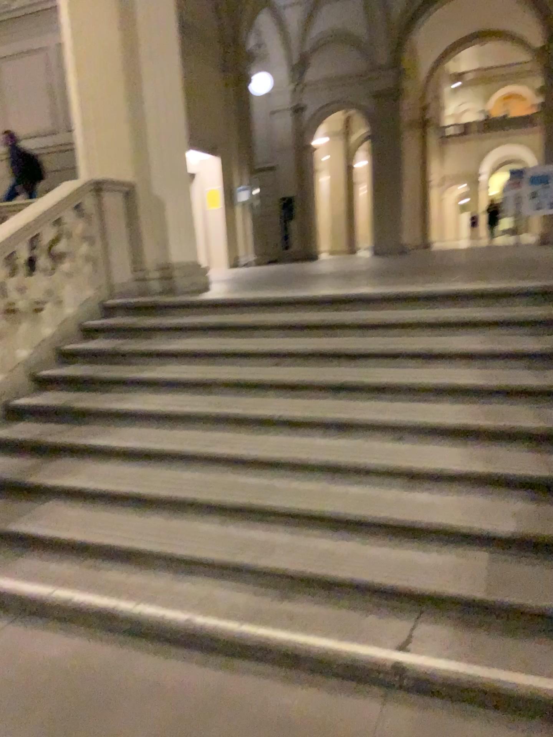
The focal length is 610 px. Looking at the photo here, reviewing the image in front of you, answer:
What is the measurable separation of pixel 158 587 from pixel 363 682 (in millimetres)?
1030

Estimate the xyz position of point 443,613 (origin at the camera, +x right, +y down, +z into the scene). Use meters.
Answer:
(0.68, 1.03, 2.48)

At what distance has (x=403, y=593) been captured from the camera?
2.59 m

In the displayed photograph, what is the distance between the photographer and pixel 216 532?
2.97 meters

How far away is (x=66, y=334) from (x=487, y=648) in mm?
3850

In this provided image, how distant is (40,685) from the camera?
8.00ft

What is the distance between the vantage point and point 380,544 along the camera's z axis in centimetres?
273

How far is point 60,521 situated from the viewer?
10.7ft

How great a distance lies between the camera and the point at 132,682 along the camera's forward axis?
2426 mm

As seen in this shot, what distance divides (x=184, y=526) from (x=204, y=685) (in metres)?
0.80

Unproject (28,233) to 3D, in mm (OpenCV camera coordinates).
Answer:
(-1835, -948, 4551)

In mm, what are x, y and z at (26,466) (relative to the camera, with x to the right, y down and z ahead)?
(-1464, 622, 3588)

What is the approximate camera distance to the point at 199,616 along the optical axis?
264 cm

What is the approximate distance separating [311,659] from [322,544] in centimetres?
50

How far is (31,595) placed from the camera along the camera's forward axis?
294 cm

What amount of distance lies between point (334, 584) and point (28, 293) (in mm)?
3192

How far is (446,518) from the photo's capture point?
2.77m
